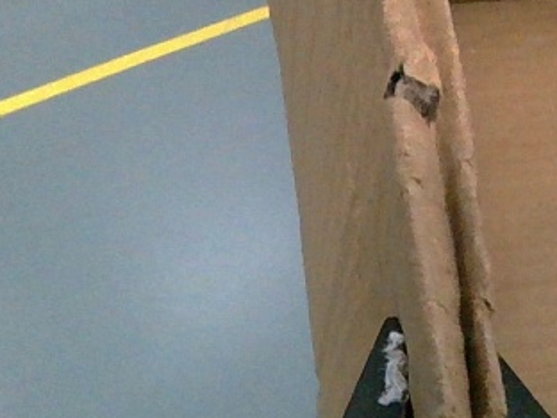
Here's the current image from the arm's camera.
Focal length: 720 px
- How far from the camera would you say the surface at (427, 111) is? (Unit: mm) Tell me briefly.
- The surface at (427, 111) sits about 85 mm away.
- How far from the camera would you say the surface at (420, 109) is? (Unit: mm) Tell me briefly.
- The surface at (420, 109) sits about 85 mm away.
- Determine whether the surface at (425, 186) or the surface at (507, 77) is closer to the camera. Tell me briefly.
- The surface at (425, 186).
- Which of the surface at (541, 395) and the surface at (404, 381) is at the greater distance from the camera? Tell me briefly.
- The surface at (541, 395) is the more distant one.
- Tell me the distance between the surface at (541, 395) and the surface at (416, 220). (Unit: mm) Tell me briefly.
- Approximately 205 mm.
